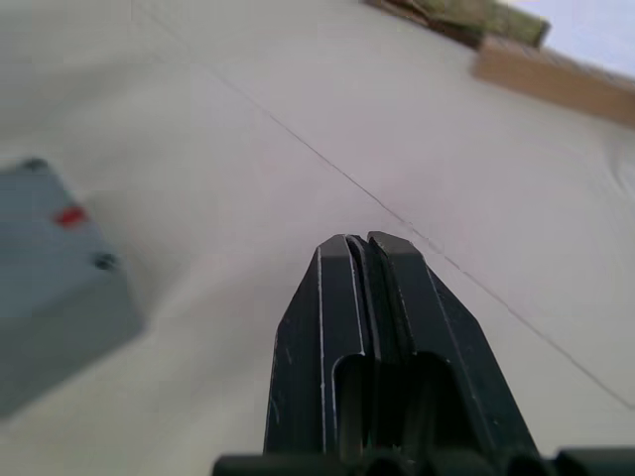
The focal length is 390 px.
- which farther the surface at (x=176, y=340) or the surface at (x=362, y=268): The surface at (x=176, y=340)
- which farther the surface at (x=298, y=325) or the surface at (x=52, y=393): The surface at (x=52, y=393)
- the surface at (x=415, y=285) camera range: 0.068 m
